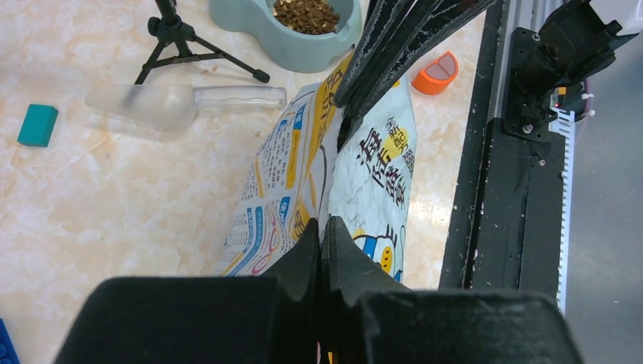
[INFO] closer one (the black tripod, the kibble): the black tripod
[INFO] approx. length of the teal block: 5 cm
